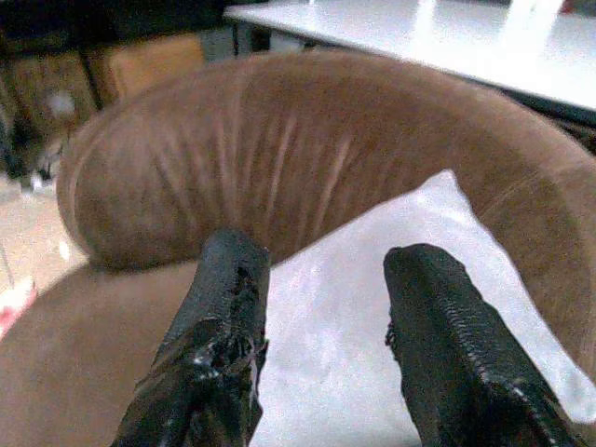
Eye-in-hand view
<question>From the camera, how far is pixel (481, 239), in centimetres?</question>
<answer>Roughly 32.1 centimetres from the viewpoint.</answer>
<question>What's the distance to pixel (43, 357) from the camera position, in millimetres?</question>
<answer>The camera is 553 millimetres from pixel (43, 357).</answer>
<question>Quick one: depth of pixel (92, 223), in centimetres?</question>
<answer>Maybe 64.3 centimetres.</answer>
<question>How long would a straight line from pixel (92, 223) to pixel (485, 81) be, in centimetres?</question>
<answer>The distance is about 65.4 centimetres.</answer>
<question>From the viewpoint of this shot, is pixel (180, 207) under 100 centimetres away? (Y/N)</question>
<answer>Y</answer>
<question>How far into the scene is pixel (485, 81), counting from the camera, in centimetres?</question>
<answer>It's 52.7 centimetres away.</answer>
